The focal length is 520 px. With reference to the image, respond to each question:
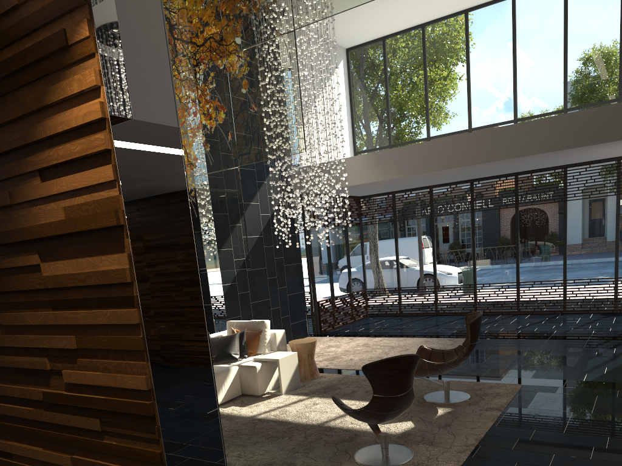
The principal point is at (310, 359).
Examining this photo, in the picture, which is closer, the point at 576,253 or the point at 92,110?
the point at 92,110

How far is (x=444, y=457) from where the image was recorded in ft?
13.7

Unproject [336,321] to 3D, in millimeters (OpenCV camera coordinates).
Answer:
(544, -795, 11303)

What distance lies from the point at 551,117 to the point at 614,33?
9.41 feet

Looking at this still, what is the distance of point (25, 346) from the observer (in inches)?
85.8

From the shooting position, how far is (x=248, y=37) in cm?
271

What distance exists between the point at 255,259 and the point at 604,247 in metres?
6.46

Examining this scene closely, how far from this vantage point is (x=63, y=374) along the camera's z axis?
2080mm

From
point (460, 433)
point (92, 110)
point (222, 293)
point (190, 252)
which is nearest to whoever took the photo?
point (92, 110)

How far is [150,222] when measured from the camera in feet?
5.95

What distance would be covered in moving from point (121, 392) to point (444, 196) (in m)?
10.4

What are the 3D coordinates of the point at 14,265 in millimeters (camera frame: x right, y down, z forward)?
(-1194, -376, 2107)

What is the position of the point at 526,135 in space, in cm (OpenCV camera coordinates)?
(328, -339, 796)

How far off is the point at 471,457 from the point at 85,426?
120 inches

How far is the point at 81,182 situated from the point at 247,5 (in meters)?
1.57

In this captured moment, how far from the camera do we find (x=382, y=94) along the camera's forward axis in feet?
37.1

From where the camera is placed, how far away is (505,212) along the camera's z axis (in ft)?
34.5

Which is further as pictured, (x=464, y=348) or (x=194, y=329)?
(x=464, y=348)

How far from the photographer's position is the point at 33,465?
2.40m

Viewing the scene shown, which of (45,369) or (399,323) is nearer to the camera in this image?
(45,369)

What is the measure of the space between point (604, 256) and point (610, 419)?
6.33 meters

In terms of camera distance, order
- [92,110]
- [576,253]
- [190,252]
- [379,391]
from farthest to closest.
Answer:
[576,253] > [379,391] > [190,252] > [92,110]

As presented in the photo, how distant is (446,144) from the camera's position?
339 inches
